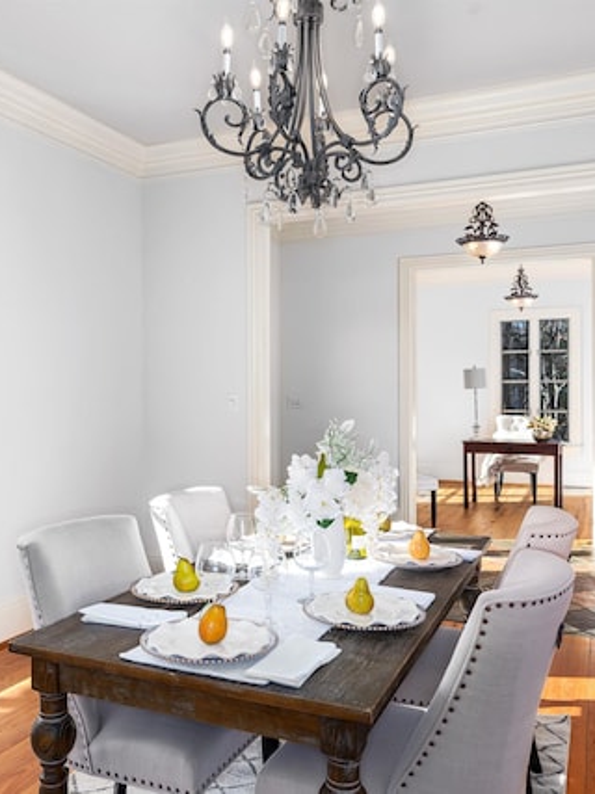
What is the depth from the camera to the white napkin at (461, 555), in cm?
264.6
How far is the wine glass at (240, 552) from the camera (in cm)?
200.6
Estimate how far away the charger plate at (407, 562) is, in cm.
255.6
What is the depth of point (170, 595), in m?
2.207
